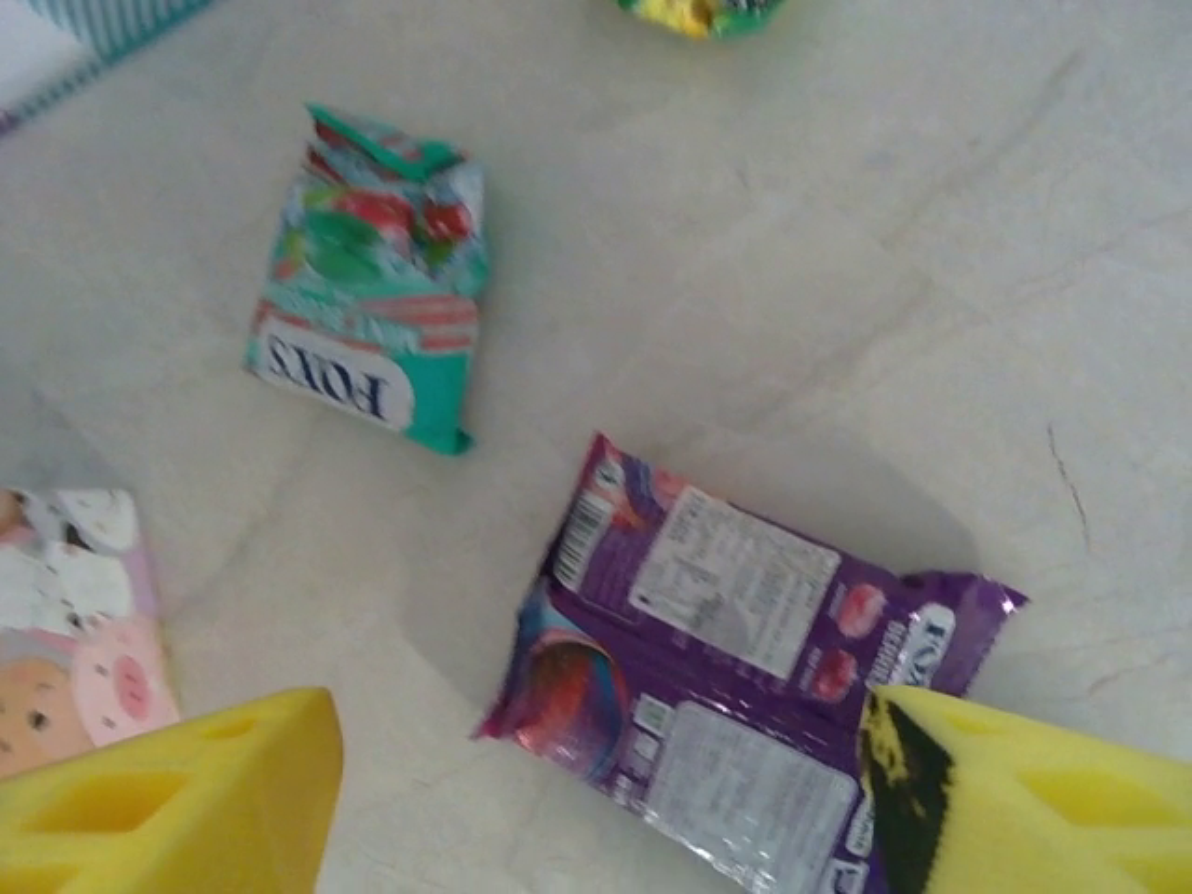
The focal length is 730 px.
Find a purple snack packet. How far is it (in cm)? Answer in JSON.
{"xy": [701, 647], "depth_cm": 25.5}
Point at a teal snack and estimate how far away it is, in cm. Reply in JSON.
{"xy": [365, 321], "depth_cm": 30.7}
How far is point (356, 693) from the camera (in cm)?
33.8
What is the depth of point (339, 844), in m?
0.331
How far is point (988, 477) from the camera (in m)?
0.258
